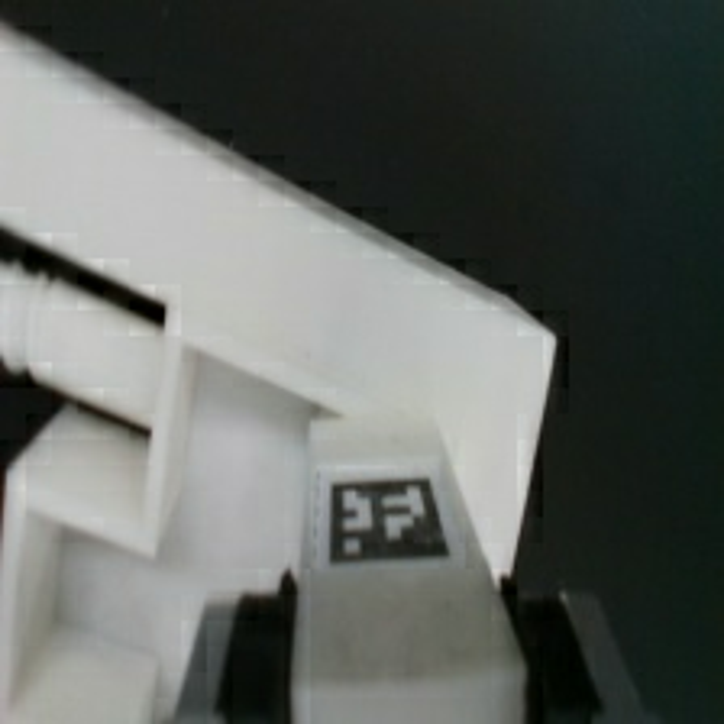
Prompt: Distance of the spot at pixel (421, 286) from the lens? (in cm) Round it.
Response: Somewhere near 12cm.

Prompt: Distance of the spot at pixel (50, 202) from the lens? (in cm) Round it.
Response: Somewhere near 11cm.

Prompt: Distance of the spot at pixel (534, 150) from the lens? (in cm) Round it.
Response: Somewhere near 15cm.

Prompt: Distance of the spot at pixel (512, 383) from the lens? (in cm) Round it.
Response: Somewhere near 13cm.

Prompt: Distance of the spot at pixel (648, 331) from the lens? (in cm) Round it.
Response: Somewhere near 16cm.

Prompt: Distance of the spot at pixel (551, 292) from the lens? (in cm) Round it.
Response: Somewhere near 15cm.

